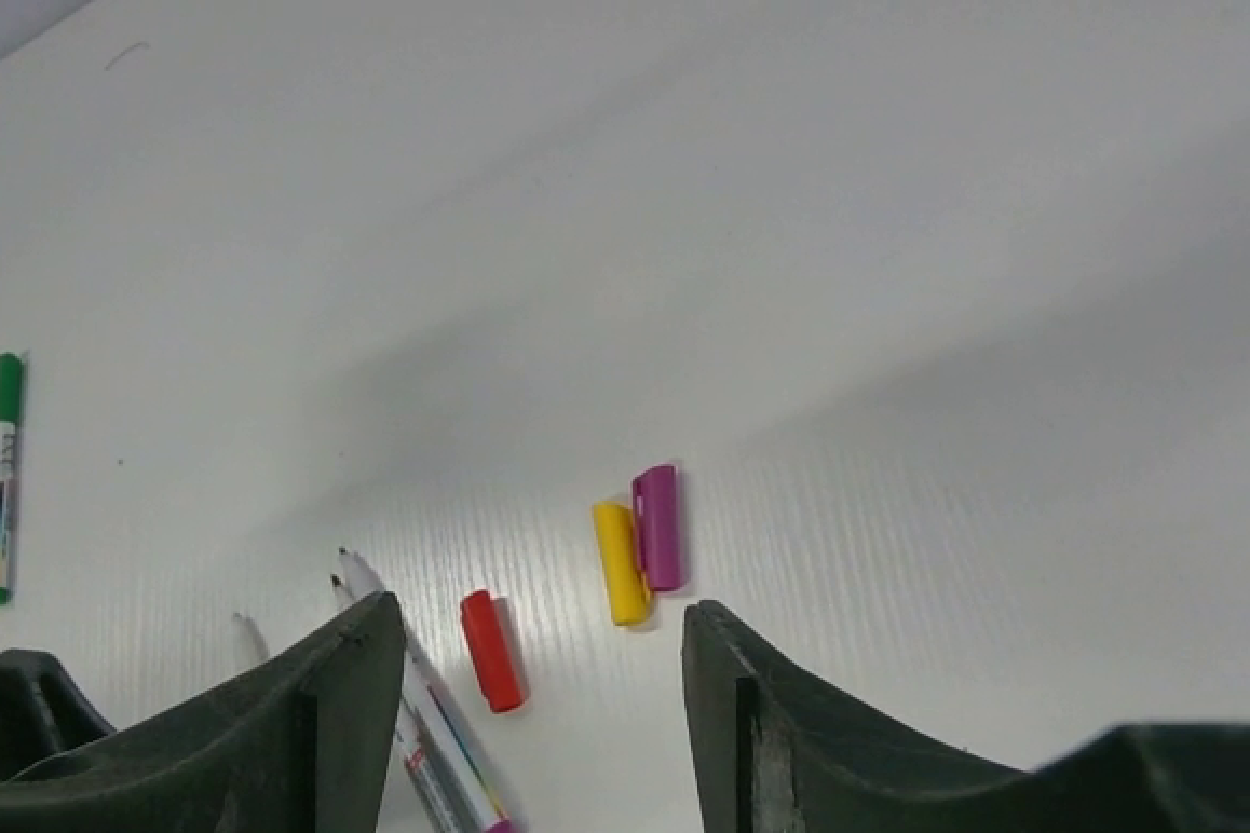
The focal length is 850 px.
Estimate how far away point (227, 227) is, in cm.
42.3
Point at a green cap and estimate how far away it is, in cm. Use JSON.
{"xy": [9, 365], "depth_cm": 45.3}
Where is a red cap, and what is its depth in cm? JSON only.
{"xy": [484, 635], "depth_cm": 29.3}
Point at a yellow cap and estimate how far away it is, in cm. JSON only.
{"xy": [629, 594], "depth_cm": 27.7}
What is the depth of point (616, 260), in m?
0.32
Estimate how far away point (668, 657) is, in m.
0.27
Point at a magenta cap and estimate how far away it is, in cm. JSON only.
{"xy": [657, 486], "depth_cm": 28.2}
